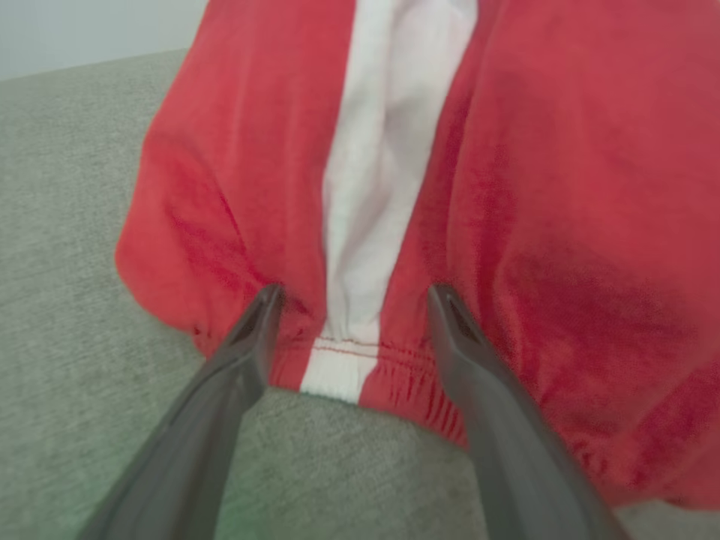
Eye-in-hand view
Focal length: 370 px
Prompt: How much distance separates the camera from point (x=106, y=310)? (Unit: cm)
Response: 10.3 cm

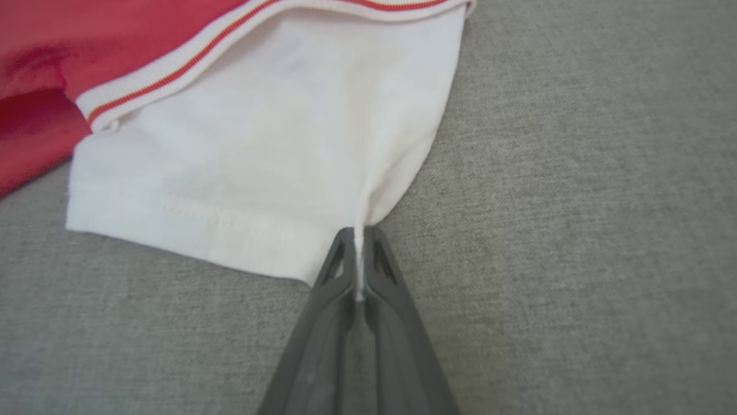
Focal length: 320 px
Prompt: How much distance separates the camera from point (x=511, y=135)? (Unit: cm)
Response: 11.4 cm

